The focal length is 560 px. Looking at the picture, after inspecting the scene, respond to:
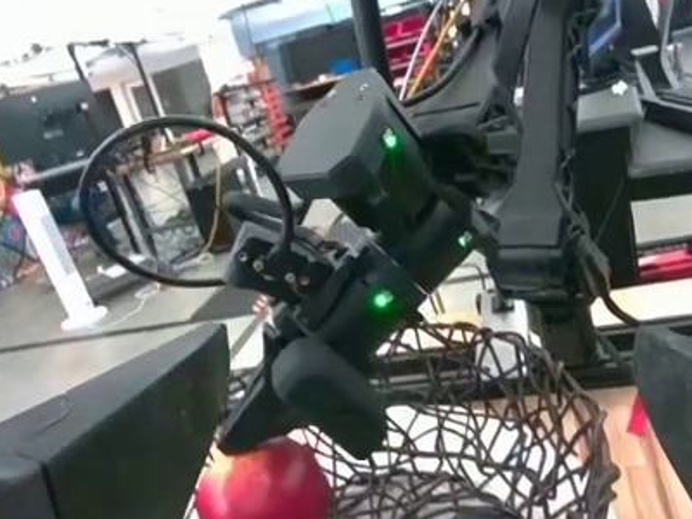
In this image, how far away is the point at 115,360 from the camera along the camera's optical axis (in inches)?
118.77

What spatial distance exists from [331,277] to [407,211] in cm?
5.6

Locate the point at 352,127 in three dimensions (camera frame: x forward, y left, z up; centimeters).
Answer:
(27.9, -0.3, 6.6)

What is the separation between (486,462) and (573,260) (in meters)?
0.168

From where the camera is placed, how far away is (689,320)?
48.6 cm

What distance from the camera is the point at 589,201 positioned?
2.807ft

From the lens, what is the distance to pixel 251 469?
345mm

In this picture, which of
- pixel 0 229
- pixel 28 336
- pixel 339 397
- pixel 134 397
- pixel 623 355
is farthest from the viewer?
pixel 0 229

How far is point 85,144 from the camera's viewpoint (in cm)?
384.3

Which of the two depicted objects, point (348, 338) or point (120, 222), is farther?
point (120, 222)

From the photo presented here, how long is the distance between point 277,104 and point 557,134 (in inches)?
191.50

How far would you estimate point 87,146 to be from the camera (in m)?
3.851

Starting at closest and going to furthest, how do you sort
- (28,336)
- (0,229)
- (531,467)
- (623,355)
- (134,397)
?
(134,397) → (531,467) → (623,355) → (28,336) → (0,229)

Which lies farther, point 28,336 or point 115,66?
point 115,66

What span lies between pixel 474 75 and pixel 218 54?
4990mm

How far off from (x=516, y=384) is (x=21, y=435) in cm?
47.5

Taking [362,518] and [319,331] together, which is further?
[362,518]

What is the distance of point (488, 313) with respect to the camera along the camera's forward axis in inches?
23.36

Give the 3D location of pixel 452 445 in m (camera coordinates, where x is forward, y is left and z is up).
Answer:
(0.443, -0.085, -0.148)

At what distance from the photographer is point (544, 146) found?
420mm

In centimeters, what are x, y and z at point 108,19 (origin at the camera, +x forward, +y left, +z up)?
(471.3, 196.1, 198.3)

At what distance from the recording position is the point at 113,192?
13.177 ft

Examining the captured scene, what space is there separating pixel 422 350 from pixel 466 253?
0.872 feet
